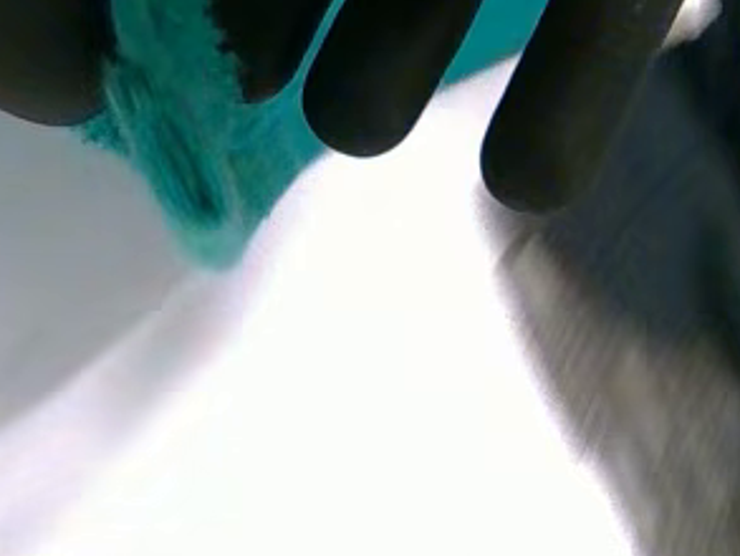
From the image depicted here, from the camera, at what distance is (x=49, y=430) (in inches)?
8.32

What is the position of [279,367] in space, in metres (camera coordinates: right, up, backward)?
(-0.024, -0.023, -0.261)

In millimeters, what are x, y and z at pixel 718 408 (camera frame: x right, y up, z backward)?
(104, -38, -323)

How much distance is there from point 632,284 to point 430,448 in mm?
80

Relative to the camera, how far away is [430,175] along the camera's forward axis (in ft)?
1.056

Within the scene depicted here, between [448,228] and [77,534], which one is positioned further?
[448,228]

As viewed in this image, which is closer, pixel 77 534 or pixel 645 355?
pixel 77 534

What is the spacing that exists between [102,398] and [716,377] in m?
0.189

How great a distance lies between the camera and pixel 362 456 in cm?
27.5

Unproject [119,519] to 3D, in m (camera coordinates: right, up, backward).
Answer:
(-0.055, -0.053, -0.219)

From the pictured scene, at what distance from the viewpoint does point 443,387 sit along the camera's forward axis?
0.304 meters

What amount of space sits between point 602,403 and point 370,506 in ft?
0.325

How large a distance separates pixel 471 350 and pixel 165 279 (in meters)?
0.112

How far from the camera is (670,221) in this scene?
0.301 meters

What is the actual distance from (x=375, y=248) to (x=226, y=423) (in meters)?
0.077

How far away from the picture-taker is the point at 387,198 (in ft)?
1.004

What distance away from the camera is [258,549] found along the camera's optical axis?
0.244 meters

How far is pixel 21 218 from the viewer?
217 millimetres

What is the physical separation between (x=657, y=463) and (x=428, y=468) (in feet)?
0.288

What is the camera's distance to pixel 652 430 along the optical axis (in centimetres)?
33.4
